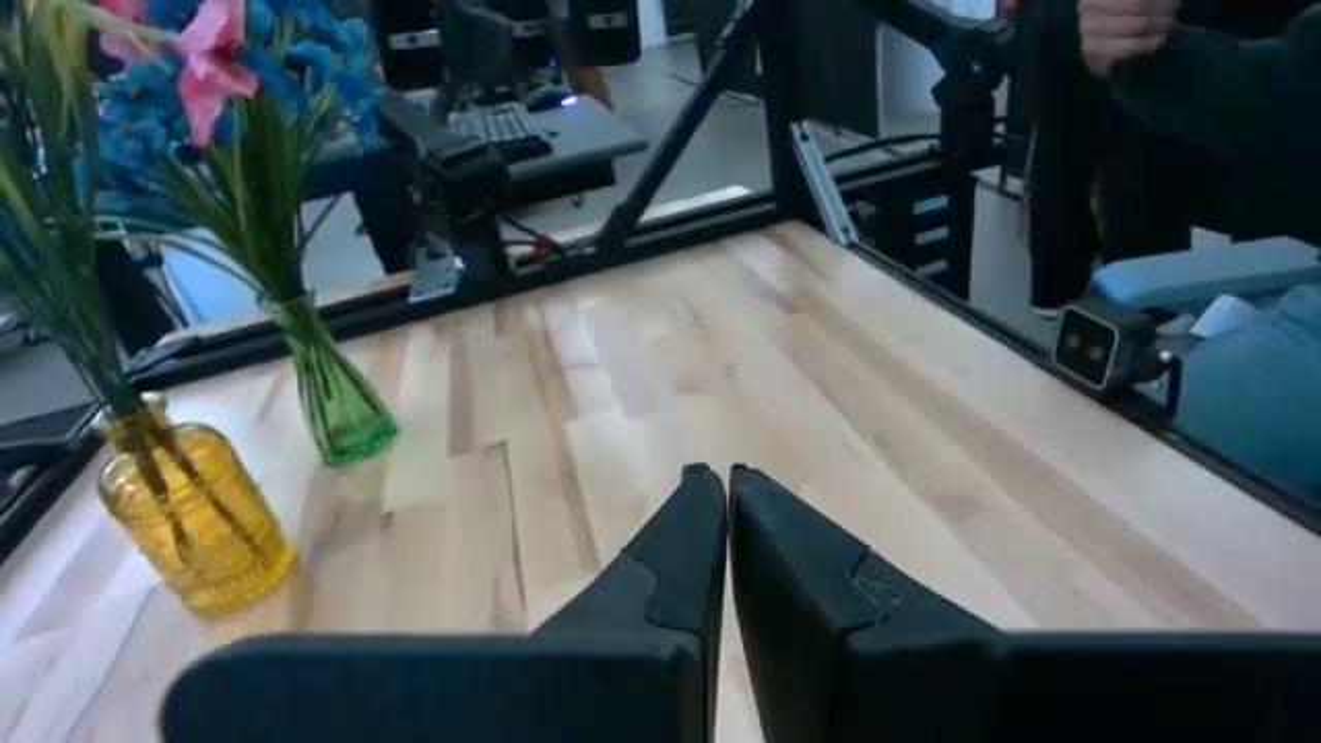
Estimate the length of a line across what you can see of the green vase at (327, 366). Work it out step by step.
Real size ≈ 12.5 cm
Endpoints: (299, 300), (365, 456)
Size in the image = √((365 − 299)² + (456 − 300)²) = 169 px
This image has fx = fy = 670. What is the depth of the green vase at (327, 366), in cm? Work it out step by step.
Depth = focal length × real size / size in the image = 670 × 12.5 / 169 = 49.6 cm
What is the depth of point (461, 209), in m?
0.67
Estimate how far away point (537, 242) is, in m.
0.73
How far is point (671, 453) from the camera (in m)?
0.45
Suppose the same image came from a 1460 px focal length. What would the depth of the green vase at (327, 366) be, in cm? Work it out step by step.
Depth = focal length × real size / size in the image = 1460 × 12.5 / 169 = 108.0 cm
